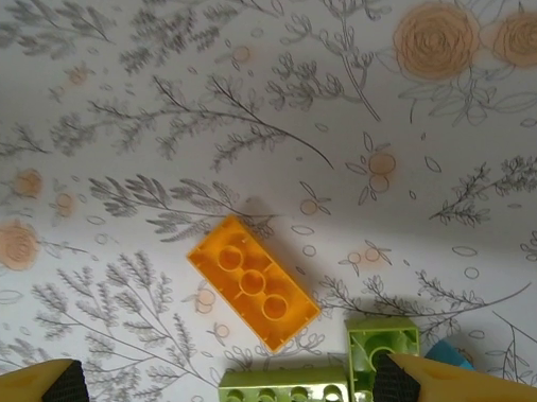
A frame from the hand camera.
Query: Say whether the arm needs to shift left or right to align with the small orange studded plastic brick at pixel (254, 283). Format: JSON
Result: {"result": "right"}
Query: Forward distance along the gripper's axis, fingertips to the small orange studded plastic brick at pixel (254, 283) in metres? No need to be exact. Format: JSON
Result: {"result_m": 0.10}
